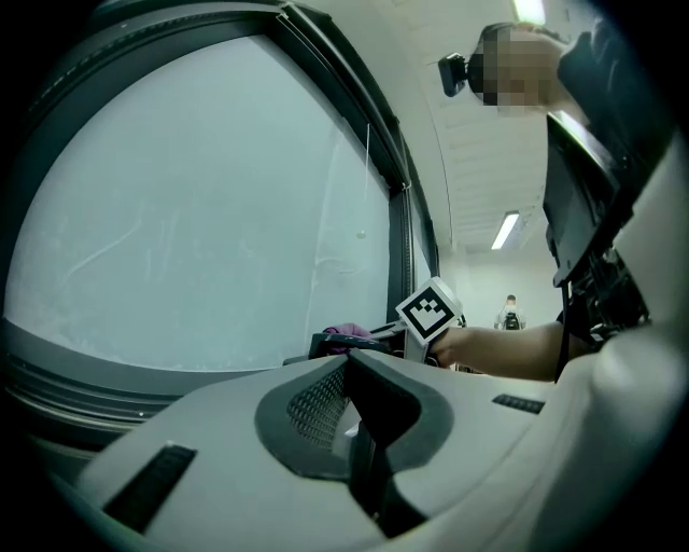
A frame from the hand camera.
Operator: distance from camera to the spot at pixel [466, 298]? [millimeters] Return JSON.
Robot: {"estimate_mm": 3008}
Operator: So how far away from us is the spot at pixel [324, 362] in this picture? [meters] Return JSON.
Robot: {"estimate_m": 0.093}
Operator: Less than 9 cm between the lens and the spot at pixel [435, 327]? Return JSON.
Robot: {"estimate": false}
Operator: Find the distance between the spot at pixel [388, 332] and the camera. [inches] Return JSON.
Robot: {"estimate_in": 9.2}
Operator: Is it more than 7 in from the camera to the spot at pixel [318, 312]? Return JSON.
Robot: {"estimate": true}
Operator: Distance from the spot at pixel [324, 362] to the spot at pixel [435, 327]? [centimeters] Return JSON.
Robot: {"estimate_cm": 15.6}
